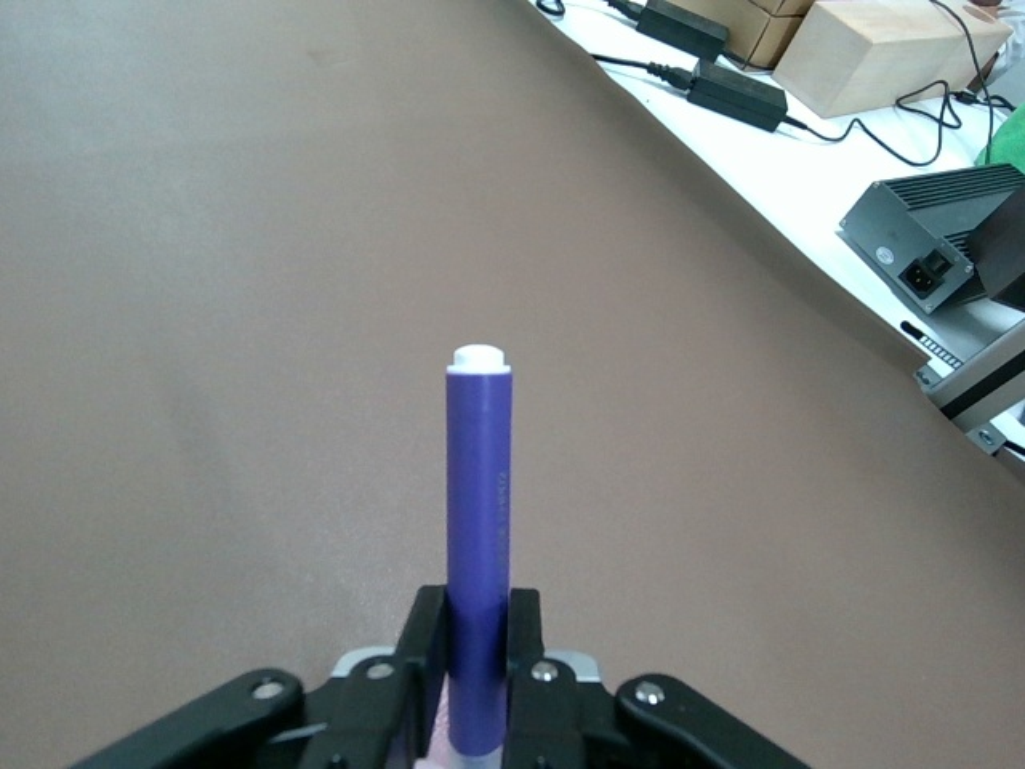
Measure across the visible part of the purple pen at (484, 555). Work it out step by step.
Physical size ≈ 1.5 cm
Edges: (447, 555), (508, 555)
Size in pixels = 508 - 447 = 61 px
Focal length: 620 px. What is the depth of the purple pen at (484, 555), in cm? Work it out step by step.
Depth = focal length × physical size / size in pixels = 620 × 1.5 / 61 = 15.2 cm
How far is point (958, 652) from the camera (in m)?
0.33
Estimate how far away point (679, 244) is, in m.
0.49
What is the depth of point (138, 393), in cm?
30.3
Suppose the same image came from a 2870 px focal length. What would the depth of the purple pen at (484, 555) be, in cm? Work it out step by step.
Depth = focal length × physical size / size in pixels = 2870 × 1.5 / 61 = 70.6 cm
